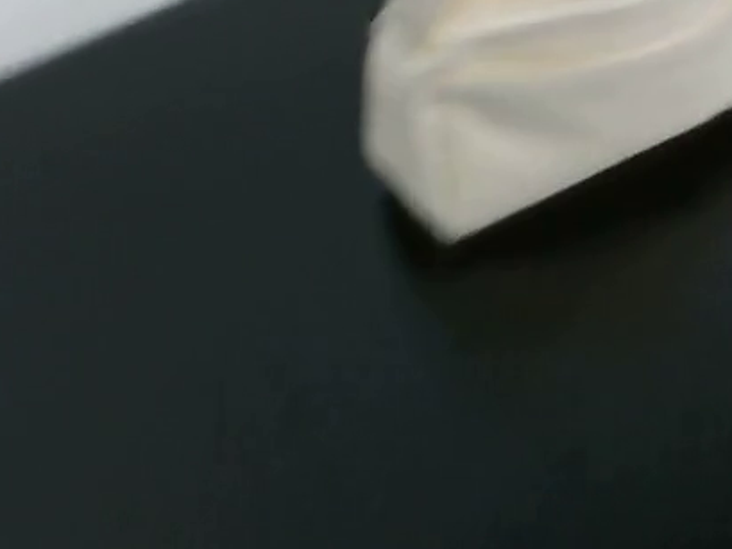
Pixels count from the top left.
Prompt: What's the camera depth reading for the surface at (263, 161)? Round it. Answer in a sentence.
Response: From the viewpoint of this photo, the surface at (263, 161) is 48 cm away.

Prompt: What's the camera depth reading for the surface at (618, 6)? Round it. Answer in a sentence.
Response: From the viewpoint of this photo, the surface at (618, 6) is 38 cm away.

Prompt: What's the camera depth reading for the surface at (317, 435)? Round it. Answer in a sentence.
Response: From the viewpoint of this photo, the surface at (317, 435) is 39 cm away.

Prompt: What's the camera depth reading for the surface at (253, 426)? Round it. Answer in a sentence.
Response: From the viewpoint of this photo, the surface at (253, 426) is 40 cm away.

